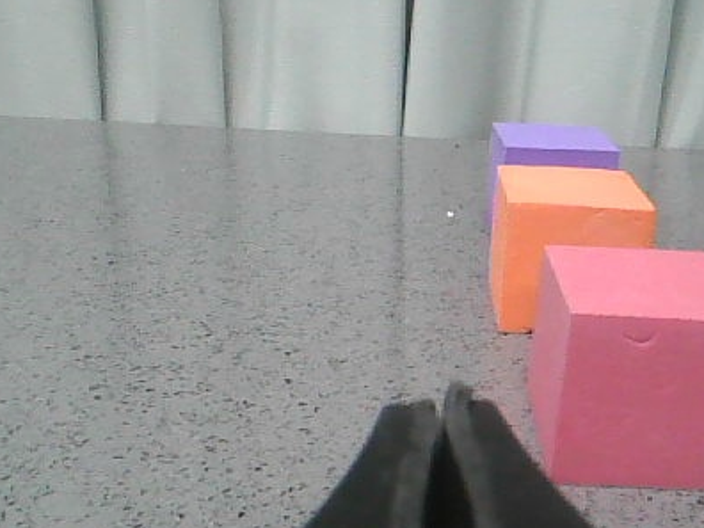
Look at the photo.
What distance separates the point at [672, 424] from the camera? A rough figure will do.
Approx. 263 mm
What distance separates the point at [9, 8] from the camera? A rough figure will do.
Approx. 698 mm
What distance separates the point at [271, 320] from the camera? A rough figure will do.
Approx. 385 mm
What distance separates the point at [530, 328] from the camera? A rough figure will do.
Approx. 374 mm
